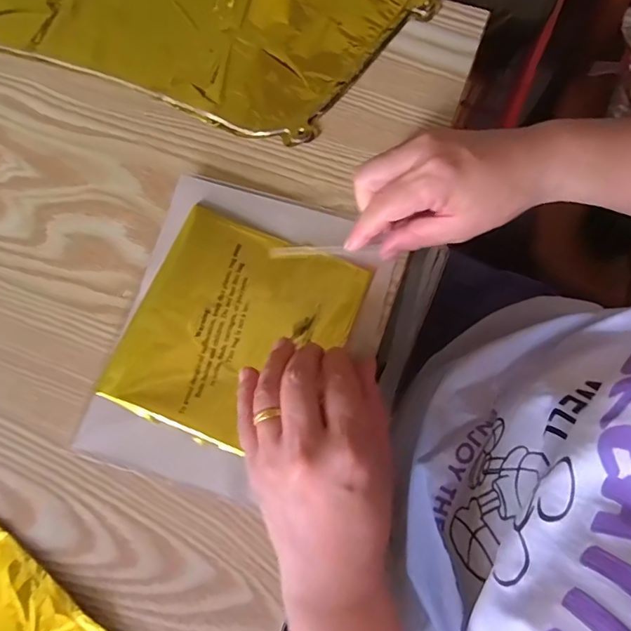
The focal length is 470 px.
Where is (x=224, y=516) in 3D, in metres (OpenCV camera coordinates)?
(-0.053, 0.119, 0.303)

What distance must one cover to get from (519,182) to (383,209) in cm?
8.0

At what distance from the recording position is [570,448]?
0.217 m

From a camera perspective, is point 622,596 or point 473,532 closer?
point 622,596

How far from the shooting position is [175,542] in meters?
0.303

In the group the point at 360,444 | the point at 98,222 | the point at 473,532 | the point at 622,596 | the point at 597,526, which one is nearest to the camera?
the point at 622,596

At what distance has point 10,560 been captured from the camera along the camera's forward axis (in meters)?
0.305

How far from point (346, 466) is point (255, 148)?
23.6cm

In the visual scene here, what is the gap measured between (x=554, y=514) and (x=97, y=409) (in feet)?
0.877

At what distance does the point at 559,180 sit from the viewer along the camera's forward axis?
27.0cm

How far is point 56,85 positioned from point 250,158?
0.171 meters

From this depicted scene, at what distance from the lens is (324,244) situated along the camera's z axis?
1.074ft

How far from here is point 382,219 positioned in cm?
28.4

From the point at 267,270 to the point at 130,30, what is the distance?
237 mm

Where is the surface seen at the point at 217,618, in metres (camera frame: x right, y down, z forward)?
(-0.054, 0.168, 0.291)

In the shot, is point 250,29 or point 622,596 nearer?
point 622,596

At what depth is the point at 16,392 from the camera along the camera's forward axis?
0.329 meters

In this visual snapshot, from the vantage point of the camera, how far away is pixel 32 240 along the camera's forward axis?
349 mm

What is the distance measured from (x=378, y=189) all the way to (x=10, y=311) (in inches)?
10.38

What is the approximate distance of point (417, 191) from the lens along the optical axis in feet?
0.872

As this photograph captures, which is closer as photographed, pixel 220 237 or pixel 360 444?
pixel 360 444

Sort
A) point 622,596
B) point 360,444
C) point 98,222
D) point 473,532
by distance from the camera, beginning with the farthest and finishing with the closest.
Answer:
point 98,222 > point 473,532 > point 360,444 > point 622,596

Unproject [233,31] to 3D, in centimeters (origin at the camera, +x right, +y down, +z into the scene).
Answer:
(-6.5, -22.9, 36.2)
